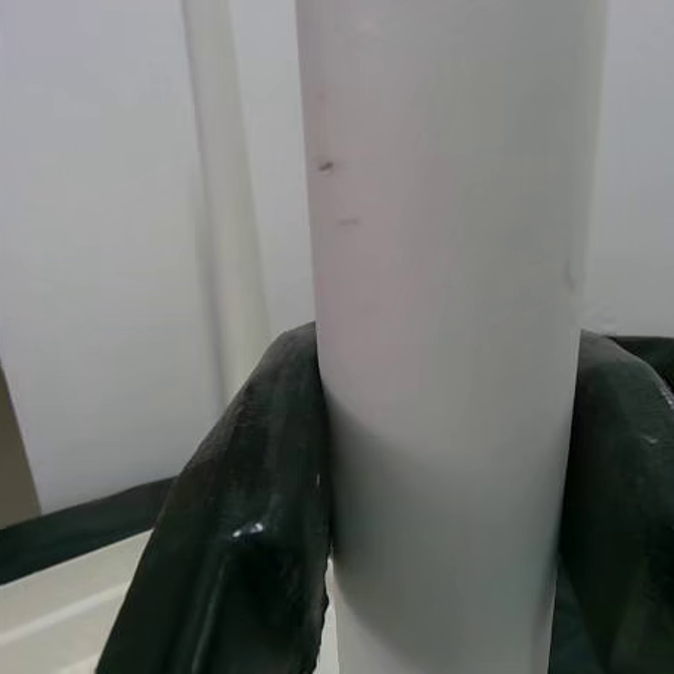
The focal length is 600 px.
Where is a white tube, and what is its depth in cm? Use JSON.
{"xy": [450, 77], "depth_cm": 5.8}
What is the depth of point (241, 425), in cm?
6.5
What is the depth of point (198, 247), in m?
0.482
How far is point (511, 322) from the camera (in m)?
0.064
